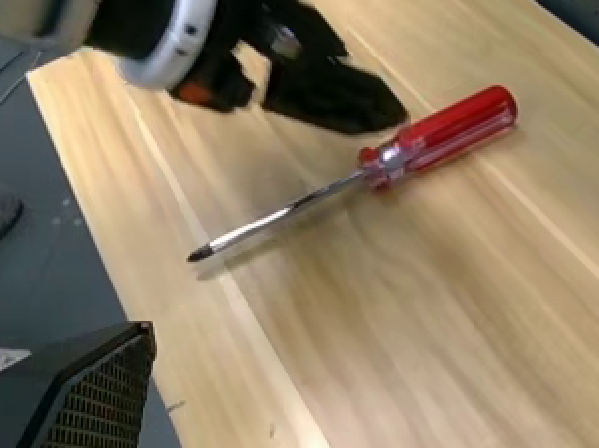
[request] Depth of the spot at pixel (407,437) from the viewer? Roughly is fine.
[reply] around 31 cm
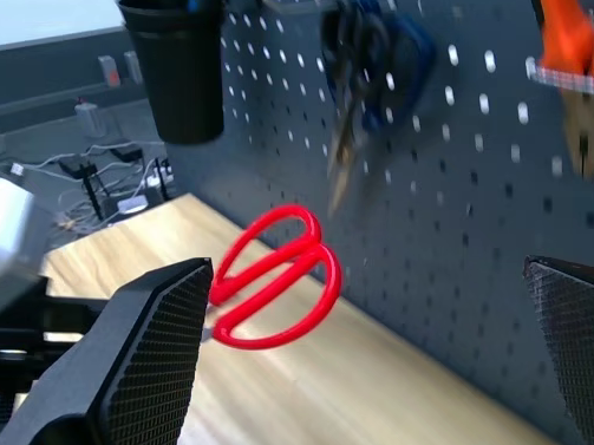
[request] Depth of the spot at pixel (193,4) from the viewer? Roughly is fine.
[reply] around 35 cm
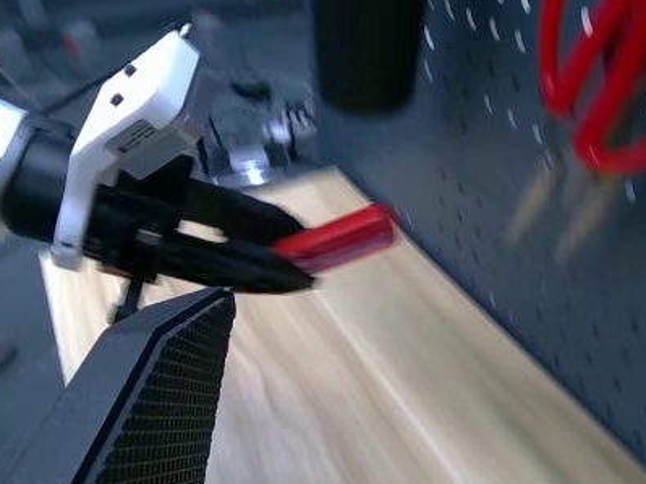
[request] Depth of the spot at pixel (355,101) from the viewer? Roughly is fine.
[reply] around 39 cm
